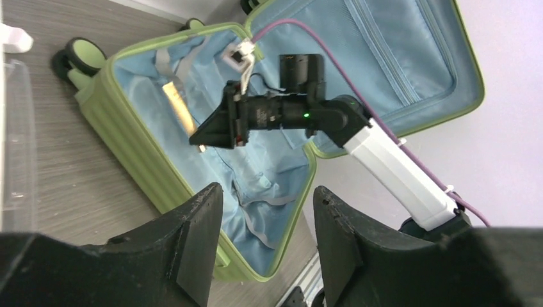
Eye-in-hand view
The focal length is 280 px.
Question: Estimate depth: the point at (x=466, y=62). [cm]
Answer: ~53.4 cm

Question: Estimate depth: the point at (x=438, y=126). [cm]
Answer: ~68.1 cm

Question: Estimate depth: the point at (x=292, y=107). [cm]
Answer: ~43.1 cm

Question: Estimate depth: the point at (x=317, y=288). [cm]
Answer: ~79.2 cm

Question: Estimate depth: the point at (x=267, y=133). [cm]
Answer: ~73.2 cm

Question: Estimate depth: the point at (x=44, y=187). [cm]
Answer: ~34.6 cm

